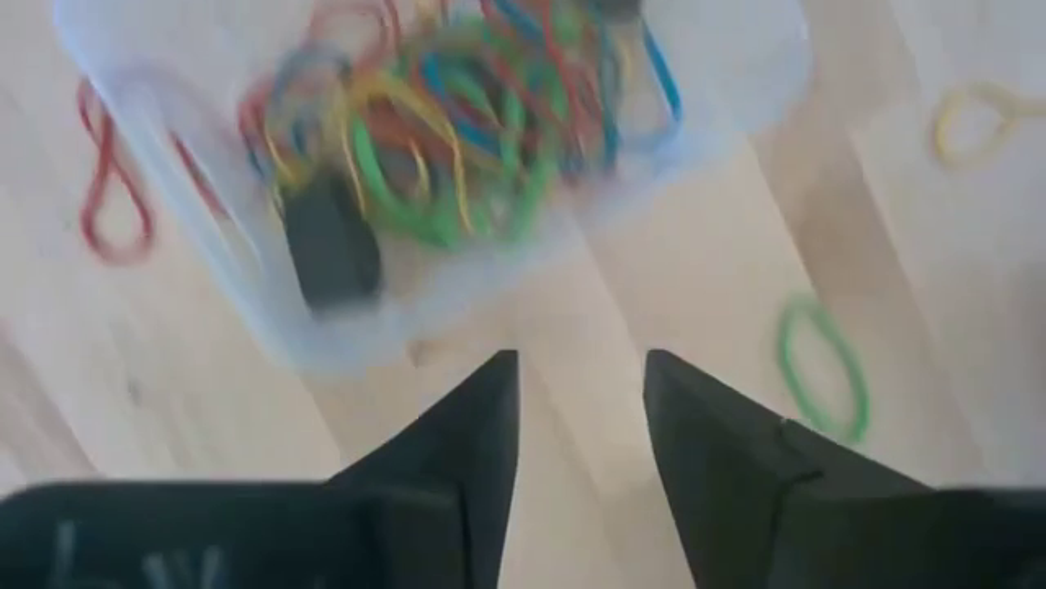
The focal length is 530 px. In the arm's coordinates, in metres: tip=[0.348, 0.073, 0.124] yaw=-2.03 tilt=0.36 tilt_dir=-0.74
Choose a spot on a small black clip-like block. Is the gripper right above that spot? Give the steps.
Small black clip-like block: at (332, 242)
Where the gripper would land: (512, 330)
Gap right in the picture ≈ -0.069 m
Gap up in the picture ≈ 0.035 m
Picture right, in the arm's axes = (cos(yaw), sin(yaw)) = (cos(-2.03), sin(-2.03)) = (-0.443, -0.896)
Picture up, in the arm's axes = (-sin(yaw), cos(yaw)) = (0.896, -0.443)
Move = gap right × picture right + gap up × picture up = -0.069 × (-0.443, -0.896) + 0.035 × (0.896, -0.443) = (0.062, 0.046) m
New position = tip + move = (0.348, 0.073) + (0.062, 0.046) = (0.410, 0.119) m
Distance to move = √(0.062² + 0.046²) = 0.077 m
Lined up (within 0.02 m)? 0.077 ≥ 0.02, so no
